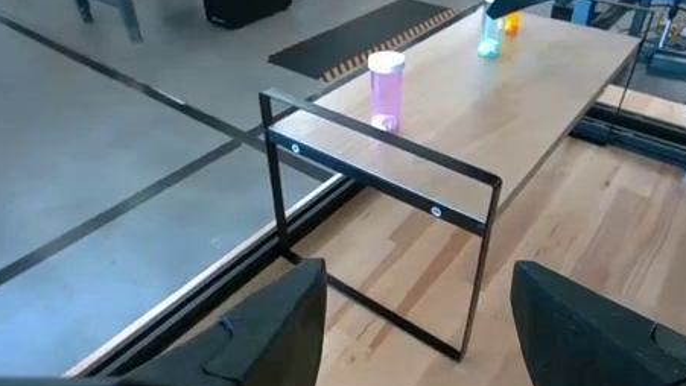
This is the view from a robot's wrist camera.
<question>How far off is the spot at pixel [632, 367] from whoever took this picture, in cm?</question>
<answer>around 6.2 centimetres</answer>
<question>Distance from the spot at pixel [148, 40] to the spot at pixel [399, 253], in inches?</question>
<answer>around 131.2 inches</answer>
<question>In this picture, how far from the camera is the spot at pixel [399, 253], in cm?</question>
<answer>around 49.6 centimetres</answer>
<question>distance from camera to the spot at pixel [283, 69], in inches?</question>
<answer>around 116.9 inches</answer>
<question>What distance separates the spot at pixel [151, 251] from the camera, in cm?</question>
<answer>around 175.6 centimetres</answer>
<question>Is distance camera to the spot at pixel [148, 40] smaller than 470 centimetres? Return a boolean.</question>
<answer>true</answer>
